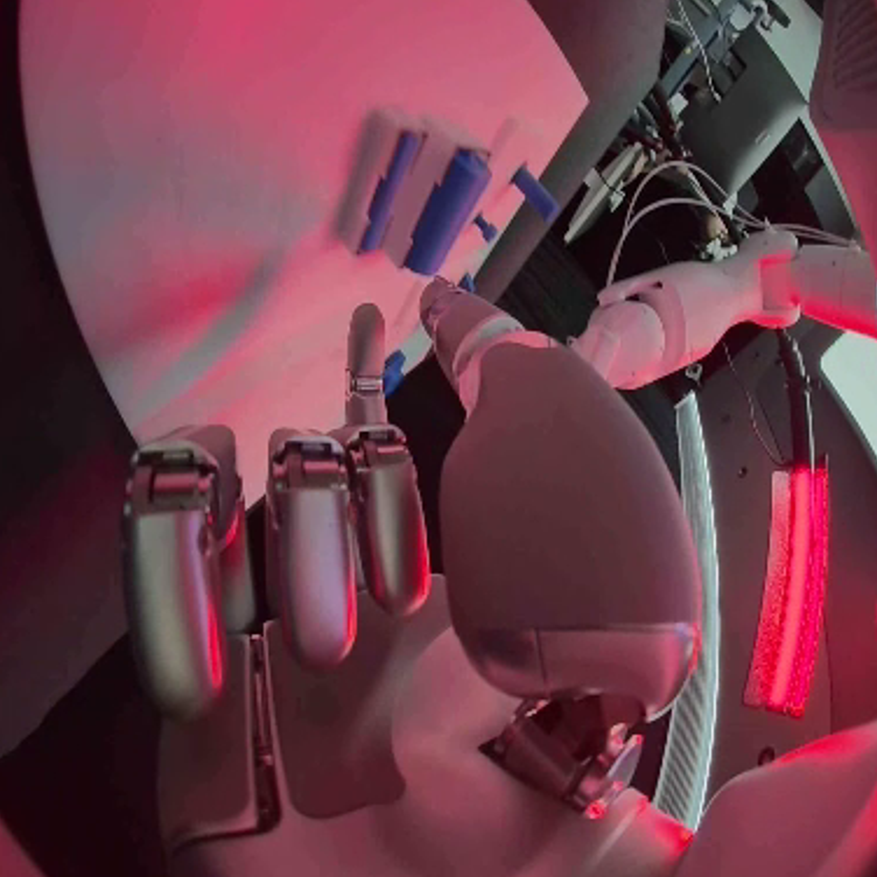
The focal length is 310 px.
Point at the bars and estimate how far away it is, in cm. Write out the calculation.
Pixel: (441, 206)
Edge pixels: (414, 272), (477, 155)
Size in pixels = √((477 − 414)² + (272 − 155)²) = 133 px
Actual size ≈ 6.0 cm
Depth = focal length × actual size ÷ size in pixels = 310 × 6.0 ÷ 133 = 14.0 cm
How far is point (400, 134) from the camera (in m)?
0.102
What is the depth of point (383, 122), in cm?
10.2
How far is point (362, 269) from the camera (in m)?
0.175
